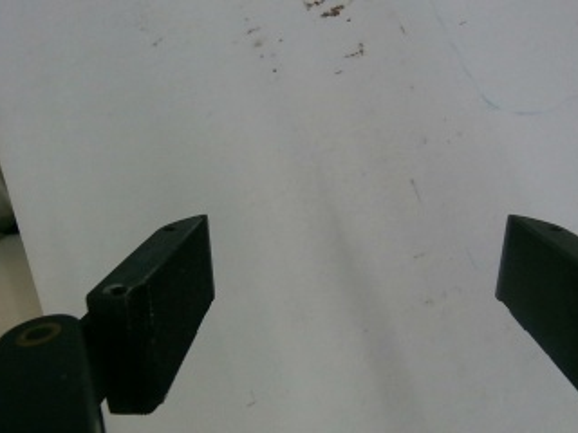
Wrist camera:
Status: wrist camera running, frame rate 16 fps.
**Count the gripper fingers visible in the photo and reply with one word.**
Two

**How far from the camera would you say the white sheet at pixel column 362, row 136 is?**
9.4 inches

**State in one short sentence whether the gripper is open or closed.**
The gripper is open.

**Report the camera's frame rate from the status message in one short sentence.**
The camera's frame rate is 16 fps.

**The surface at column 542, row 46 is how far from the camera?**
9.2 inches

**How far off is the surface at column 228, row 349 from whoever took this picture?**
9.0 inches

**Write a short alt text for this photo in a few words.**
Black gripper over a marked white surface

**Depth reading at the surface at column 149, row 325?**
2.9 inches

